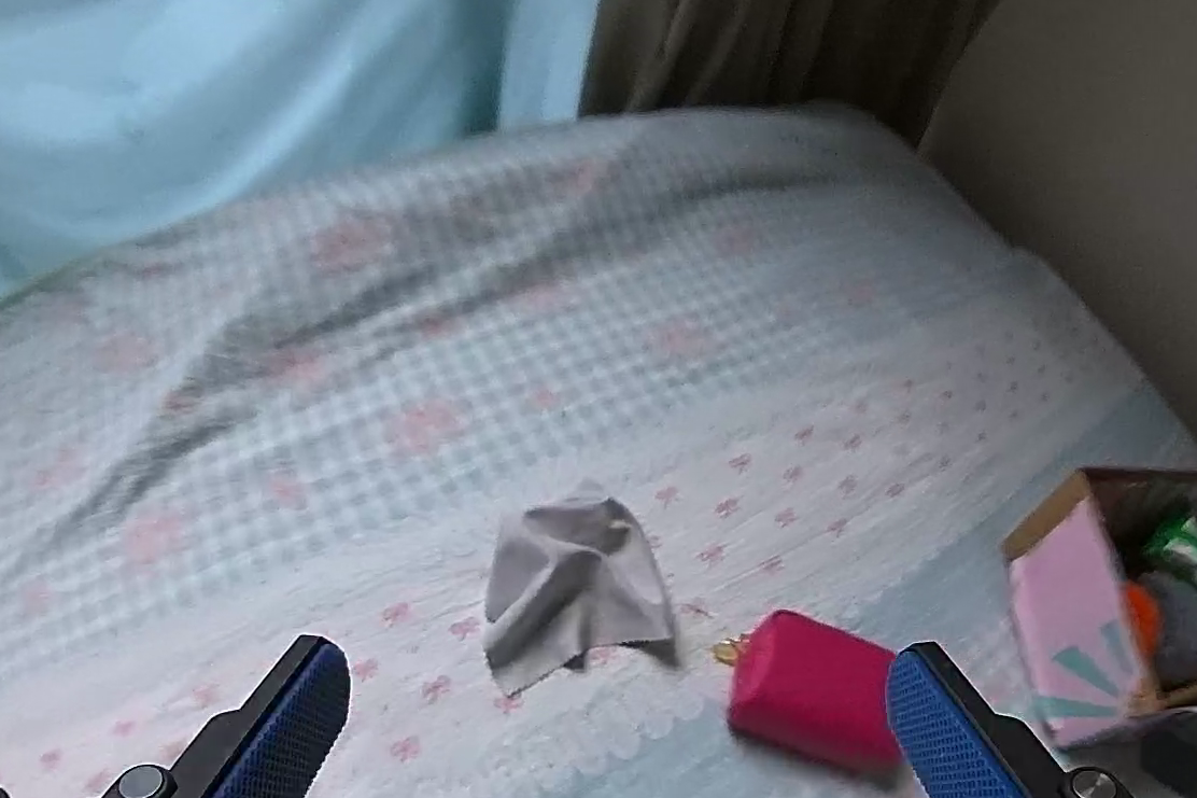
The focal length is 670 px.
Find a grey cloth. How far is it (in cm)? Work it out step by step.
Location: (575, 579)
Edge pixels: (486, 607), (652, 555)
Size in pixels = sqrt((652 - 486)**2 + (607 - 555)**2) = 174 px
Actual size ~ 10.4 cm
Distance from the camera = focal length * actual size / size in pixels = 670 * 10.4 / 174 = 40.0 cm
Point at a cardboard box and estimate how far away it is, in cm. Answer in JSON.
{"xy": [1089, 672], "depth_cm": 35.7}
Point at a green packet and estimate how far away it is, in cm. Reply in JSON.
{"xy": [1179, 545], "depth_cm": 41.2}
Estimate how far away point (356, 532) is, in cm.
38.4
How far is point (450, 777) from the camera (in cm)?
31.4
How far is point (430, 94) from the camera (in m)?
0.710
